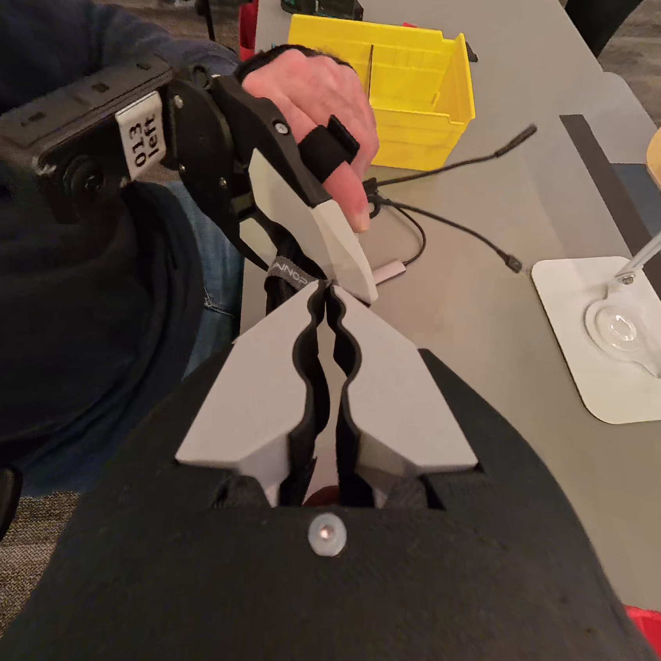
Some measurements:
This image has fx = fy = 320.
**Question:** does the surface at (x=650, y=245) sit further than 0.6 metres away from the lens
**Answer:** No

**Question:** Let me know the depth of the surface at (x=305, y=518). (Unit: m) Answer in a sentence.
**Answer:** From the viewpoint of this photo, the surface at (x=305, y=518) is 0.053 metres away.

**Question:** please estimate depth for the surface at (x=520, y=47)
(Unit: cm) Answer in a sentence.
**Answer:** The estimated depth of the surface at (x=520, y=47) from the camera is 67.8 centimetres.

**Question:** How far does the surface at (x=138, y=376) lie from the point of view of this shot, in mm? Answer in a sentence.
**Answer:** The surface at (x=138, y=376) sits 362 millimetres from the camera.

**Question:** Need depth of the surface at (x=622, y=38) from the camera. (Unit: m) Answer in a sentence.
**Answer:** The surface at (x=622, y=38) lies at roughly 1.995 metres from the camera.

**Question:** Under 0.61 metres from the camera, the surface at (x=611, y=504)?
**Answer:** Yes

